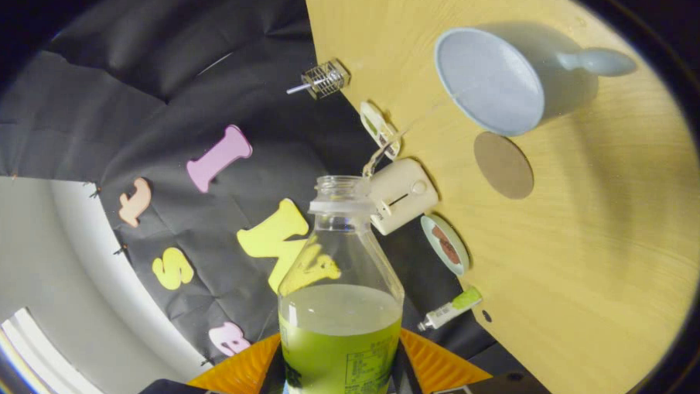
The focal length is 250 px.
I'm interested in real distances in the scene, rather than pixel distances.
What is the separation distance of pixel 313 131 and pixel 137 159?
844 mm

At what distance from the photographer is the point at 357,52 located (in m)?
0.482

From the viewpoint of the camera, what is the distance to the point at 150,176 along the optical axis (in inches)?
32.96

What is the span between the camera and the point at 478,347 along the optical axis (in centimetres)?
78.9

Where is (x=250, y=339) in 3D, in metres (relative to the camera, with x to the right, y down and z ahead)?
(-0.479, 0.774, 0.940)

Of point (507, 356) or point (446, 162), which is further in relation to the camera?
point (507, 356)

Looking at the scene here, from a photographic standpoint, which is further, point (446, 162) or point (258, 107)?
point (258, 107)

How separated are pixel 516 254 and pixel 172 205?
3.868 ft

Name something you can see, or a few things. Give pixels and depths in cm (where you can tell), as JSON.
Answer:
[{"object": "uncapped juice bottle", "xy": [337, 332], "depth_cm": 8.5}, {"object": "round brown coaster", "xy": [503, 165], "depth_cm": 32.5}, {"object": "tilted-looking wooden counter", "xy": [605, 293]}, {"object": "pale blue cup", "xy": [500, 80]}]

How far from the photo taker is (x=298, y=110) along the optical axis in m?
0.801

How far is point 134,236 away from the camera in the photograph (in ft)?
2.903

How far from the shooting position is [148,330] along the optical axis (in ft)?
3.161

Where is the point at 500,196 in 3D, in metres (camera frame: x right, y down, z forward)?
(0.263, -0.011, 0.381)

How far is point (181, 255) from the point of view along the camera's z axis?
892 mm

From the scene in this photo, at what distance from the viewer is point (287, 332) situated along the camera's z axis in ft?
0.303

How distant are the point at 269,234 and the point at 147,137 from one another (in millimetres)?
780

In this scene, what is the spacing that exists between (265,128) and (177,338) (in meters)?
1.431

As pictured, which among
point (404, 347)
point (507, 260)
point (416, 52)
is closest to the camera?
point (404, 347)
